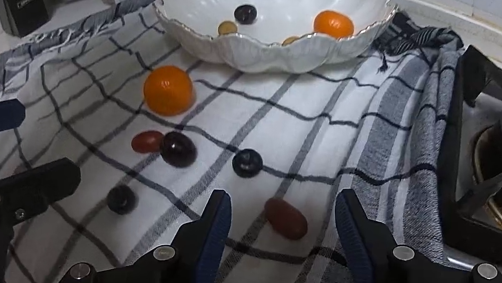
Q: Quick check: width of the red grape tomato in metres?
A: 0.020 metres
